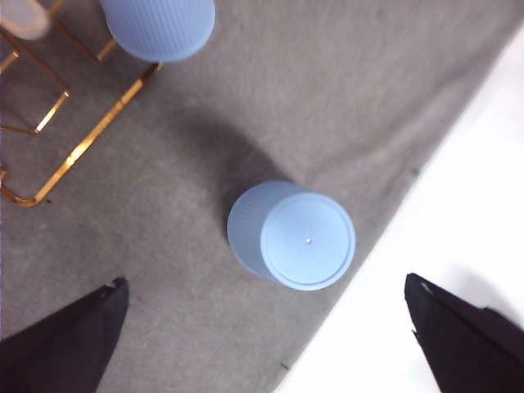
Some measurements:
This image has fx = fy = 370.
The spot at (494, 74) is 0.0 cm above the table.
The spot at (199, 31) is 5.7 cm above the table.
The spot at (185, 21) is 7.6 cm above the table.
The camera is 33.7 cm above the table.
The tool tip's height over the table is 21.4 cm.
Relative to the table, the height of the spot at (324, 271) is 12.9 cm.
